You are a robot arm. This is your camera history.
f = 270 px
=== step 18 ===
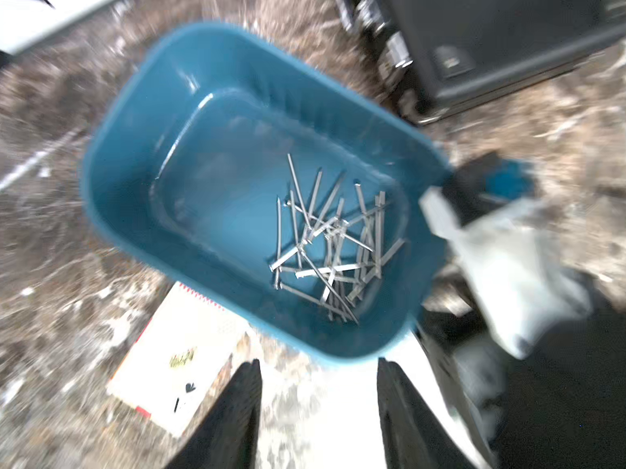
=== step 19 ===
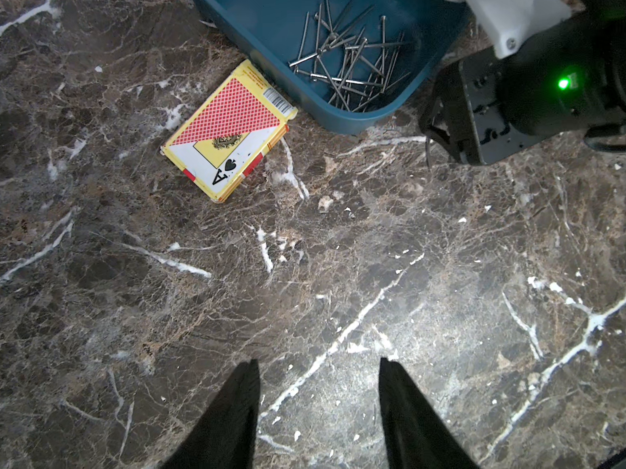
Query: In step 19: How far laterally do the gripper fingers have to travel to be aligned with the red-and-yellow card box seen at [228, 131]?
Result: left 0.082 metres
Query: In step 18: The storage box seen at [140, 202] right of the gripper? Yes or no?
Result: no
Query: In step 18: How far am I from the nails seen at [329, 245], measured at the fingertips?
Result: approximately 0.153 metres
